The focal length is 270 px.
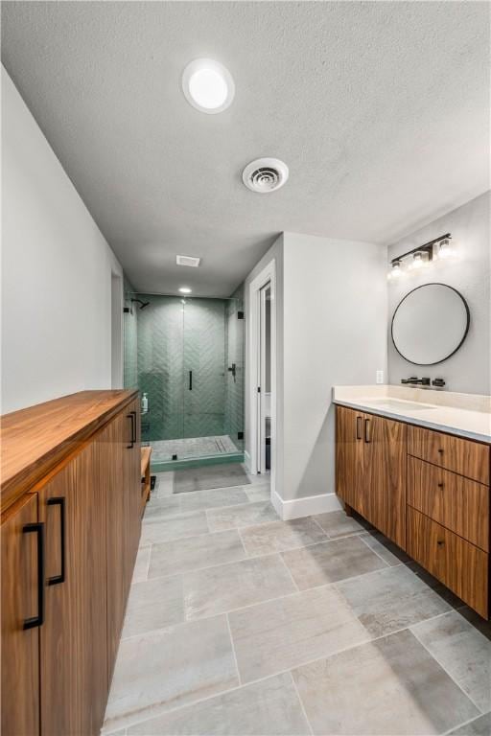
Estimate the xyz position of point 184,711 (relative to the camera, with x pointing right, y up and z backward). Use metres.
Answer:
(-0.22, -1.23, -0.98)

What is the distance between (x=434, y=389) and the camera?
206 cm

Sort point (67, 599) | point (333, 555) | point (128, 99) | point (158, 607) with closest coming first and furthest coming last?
1. point (67, 599)
2. point (128, 99)
3. point (158, 607)
4. point (333, 555)

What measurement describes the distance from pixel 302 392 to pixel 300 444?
43 cm

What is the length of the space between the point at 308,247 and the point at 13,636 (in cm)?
247

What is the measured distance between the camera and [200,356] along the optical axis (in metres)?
4.23

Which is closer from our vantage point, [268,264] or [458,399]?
[458,399]

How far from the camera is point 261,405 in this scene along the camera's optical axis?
3135 millimetres

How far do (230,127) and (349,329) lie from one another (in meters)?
1.67

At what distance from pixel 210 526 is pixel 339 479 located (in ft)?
3.63

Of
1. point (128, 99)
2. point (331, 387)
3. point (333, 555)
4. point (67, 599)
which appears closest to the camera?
point (67, 599)

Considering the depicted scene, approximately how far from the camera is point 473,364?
1813 millimetres

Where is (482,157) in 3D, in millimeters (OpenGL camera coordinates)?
(1242, 1101, -1429)

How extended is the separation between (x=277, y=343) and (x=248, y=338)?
0.93 metres

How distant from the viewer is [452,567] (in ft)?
4.41

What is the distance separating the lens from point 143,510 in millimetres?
2230

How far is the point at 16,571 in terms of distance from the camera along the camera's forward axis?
0.43 meters

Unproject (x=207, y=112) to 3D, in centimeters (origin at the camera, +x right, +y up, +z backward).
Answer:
(-16, 107, -114)

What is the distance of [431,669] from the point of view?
1114 mm

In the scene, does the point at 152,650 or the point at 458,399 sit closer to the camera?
the point at 152,650

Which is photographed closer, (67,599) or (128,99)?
(67,599)

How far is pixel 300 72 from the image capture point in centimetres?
100

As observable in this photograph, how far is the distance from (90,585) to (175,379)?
11.3 ft
